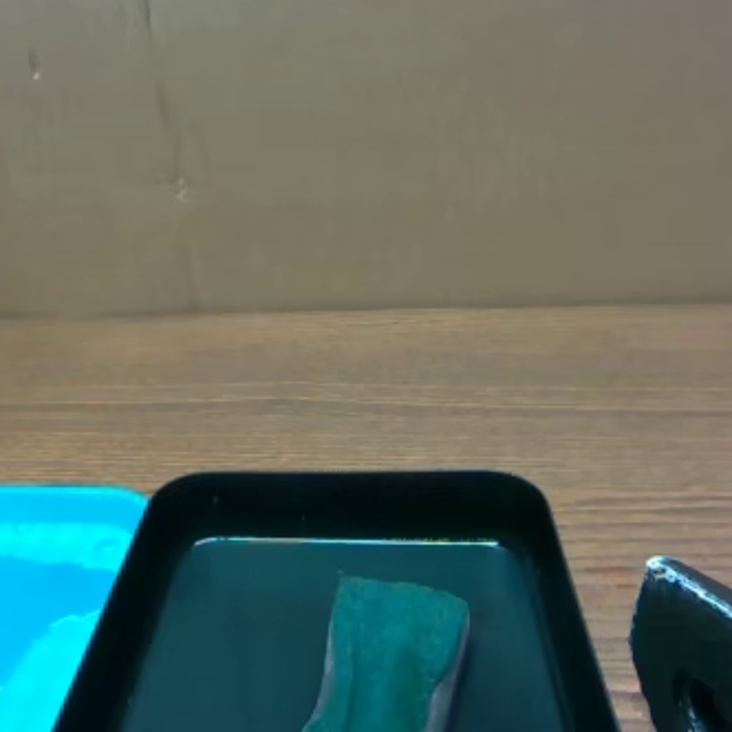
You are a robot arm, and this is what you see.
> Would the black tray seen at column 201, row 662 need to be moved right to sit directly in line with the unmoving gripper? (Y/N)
Y
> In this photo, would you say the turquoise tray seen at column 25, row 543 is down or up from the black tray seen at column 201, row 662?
Up
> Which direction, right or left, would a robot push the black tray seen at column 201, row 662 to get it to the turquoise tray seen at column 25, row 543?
Left
